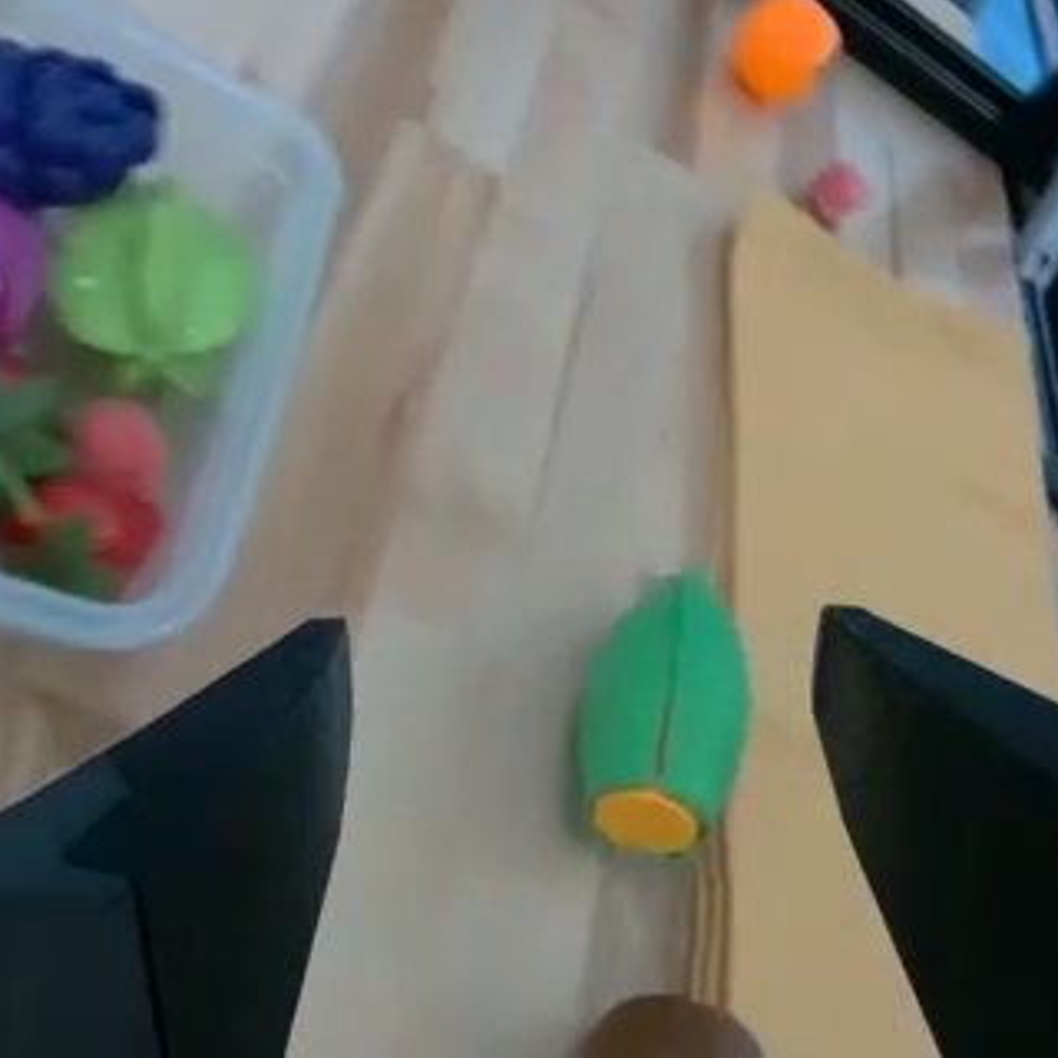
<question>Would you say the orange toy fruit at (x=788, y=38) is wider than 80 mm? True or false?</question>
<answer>false</answer>
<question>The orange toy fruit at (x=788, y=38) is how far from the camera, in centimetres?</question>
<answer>It's about 55.0 cm away.</answer>
